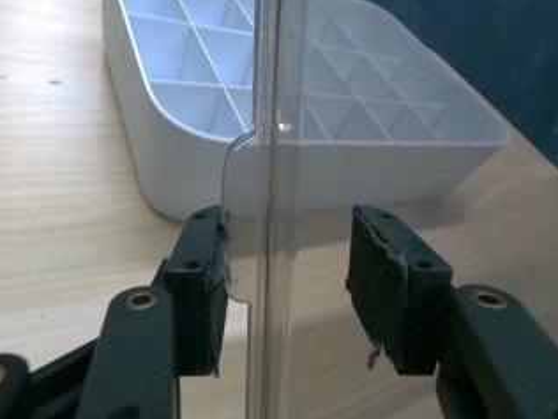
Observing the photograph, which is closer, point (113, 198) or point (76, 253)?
point (76, 253)

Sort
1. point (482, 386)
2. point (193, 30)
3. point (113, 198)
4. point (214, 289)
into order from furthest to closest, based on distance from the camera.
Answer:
point (193, 30)
point (113, 198)
point (214, 289)
point (482, 386)

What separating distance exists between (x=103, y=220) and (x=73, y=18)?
0.236 meters

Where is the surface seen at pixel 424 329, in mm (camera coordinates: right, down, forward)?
(28, 23, 75)

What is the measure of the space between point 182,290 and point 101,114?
0.827 feet

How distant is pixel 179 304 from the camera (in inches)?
2.84

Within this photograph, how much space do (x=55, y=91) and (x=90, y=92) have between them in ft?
0.080

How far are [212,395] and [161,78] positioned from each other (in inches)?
9.78

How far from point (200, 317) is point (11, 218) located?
0.185 metres

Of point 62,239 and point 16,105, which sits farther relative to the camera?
point 16,105

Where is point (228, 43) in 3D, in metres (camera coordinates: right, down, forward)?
(-0.043, -0.142, 0.326)

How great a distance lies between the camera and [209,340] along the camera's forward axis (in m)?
0.074

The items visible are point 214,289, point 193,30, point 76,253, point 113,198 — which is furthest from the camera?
point 193,30

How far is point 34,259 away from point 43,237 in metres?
0.014

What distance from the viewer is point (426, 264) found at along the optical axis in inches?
2.96

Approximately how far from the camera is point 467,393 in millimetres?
65

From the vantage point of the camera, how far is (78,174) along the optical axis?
0.779ft

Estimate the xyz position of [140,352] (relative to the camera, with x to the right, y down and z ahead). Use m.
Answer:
(-0.020, 0.021, 0.054)

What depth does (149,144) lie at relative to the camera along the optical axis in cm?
21.1

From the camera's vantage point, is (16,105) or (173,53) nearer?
(16,105)

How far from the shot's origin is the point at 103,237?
8.52 inches

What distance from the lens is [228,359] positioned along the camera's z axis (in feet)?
0.662

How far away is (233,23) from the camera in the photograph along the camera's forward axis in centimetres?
36.1
